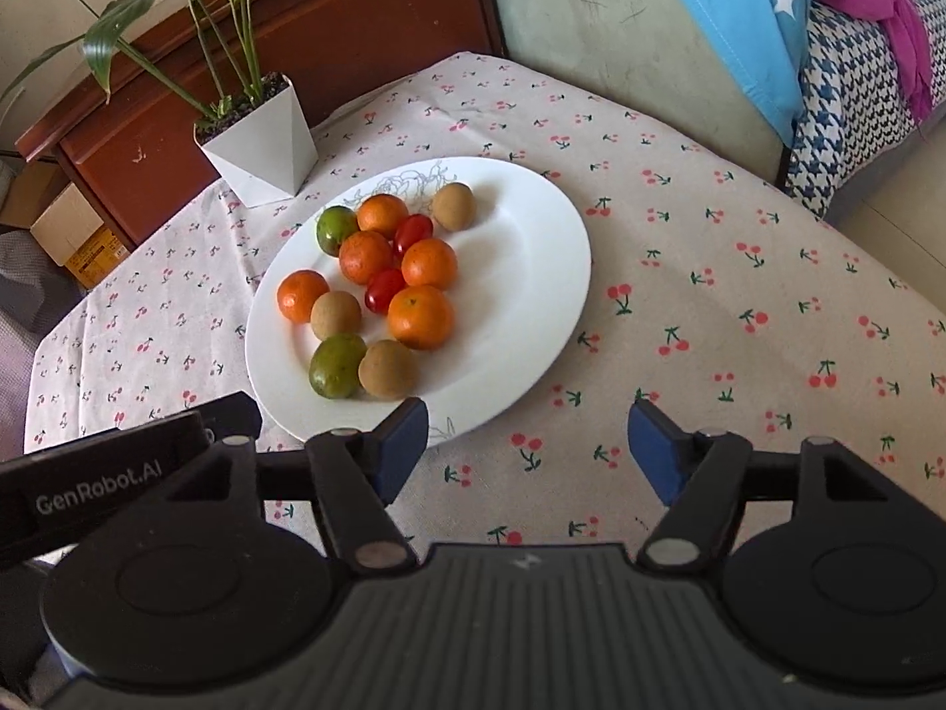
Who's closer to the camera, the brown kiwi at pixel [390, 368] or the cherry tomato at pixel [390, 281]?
brown kiwi
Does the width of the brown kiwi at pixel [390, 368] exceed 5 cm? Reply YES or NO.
NO.
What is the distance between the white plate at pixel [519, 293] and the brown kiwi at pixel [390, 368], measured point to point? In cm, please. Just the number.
7.6
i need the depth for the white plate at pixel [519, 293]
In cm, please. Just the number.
25.0
